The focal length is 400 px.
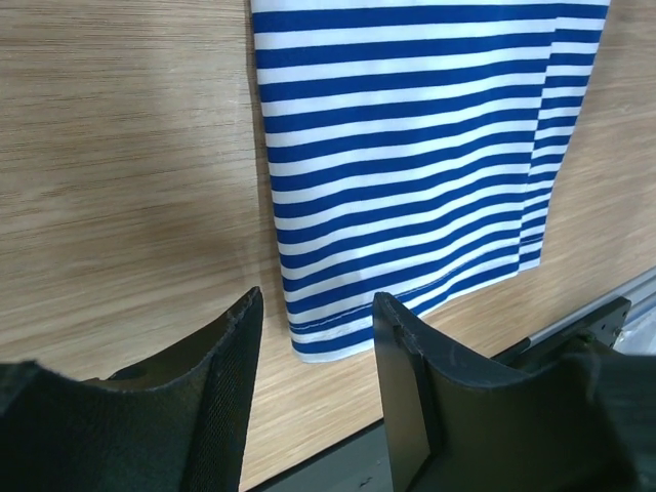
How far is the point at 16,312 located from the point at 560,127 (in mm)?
247

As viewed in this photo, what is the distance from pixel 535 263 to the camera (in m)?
0.260

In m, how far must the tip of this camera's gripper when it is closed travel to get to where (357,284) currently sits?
0.030

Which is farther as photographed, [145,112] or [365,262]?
[365,262]

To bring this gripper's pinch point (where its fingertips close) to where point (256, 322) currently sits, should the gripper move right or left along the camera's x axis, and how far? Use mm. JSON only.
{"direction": "left", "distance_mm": 19}

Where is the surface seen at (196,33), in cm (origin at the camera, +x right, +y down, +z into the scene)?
(-3.7, -6.1, 11.3)

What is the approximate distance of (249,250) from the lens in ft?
0.494

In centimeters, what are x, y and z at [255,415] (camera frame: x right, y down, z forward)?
(-3.4, 7.9, 18.9)

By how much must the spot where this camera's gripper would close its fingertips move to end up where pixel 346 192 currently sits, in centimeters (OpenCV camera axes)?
(1.0, -4.0, 0.4)

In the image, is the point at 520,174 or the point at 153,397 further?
the point at 520,174

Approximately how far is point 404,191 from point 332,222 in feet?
0.117

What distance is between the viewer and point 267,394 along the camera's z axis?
0.612 feet

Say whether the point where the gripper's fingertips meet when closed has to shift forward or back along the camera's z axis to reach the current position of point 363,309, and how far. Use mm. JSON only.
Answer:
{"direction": "forward", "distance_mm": 32}

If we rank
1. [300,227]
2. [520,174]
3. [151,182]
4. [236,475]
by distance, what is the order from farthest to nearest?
[520,174]
[300,227]
[151,182]
[236,475]

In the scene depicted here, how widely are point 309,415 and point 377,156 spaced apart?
0.138 m

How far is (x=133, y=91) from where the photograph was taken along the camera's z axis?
0.110m

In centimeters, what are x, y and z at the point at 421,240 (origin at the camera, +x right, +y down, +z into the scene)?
(4.3, -0.4, 18.5)

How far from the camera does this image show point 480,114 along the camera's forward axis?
0.174 m

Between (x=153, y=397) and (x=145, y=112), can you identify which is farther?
(x=145, y=112)

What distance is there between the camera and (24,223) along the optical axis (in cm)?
10.9

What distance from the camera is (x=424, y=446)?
72 mm

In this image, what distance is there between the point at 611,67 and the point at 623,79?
2.1cm

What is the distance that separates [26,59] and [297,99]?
71 mm

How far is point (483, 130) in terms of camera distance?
179mm

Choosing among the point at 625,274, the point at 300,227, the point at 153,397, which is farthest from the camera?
the point at 625,274

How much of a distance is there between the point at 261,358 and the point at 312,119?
0.103m

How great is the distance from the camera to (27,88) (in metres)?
0.098
